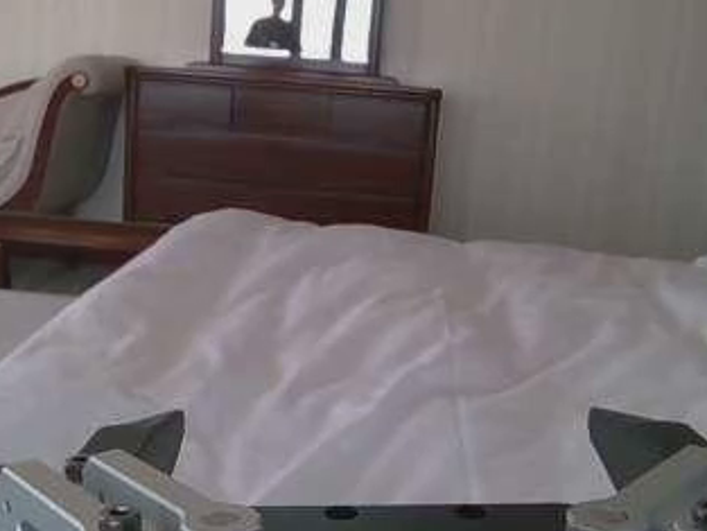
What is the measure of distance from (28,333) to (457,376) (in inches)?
34.95

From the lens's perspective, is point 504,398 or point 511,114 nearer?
point 504,398

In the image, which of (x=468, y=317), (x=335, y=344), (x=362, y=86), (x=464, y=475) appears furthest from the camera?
(x=362, y=86)

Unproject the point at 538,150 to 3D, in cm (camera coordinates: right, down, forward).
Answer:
(76.8, -48.1, 369.8)

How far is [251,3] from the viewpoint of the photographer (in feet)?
11.680

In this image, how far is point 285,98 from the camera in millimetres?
3210

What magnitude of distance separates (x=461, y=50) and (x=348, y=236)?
217.6 cm

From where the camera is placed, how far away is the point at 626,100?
11.957 feet

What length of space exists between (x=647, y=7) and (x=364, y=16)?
1.140m

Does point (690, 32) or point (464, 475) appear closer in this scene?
point (464, 475)

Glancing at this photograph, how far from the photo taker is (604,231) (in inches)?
148.20

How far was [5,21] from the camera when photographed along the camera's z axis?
362.7 cm

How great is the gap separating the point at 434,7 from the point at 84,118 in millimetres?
1457

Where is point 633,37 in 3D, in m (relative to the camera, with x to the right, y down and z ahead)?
(1.136, -0.928, 3.588)

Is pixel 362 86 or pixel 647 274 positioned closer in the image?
pixel 647 274

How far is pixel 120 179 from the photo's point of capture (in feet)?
11.709

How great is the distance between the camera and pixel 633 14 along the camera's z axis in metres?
3.568

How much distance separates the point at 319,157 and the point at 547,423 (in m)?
2.452

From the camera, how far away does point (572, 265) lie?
162.0cm

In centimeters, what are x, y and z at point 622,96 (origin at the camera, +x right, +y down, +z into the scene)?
(110.2, -69.8, 364.1)

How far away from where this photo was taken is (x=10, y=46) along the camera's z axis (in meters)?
3.648

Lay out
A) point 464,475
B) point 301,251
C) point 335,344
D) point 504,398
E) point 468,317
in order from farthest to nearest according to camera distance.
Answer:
point 301,251 > point 468,317 > point 335,344 > point 504,398 > point 464,475

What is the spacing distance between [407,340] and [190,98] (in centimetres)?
233.2
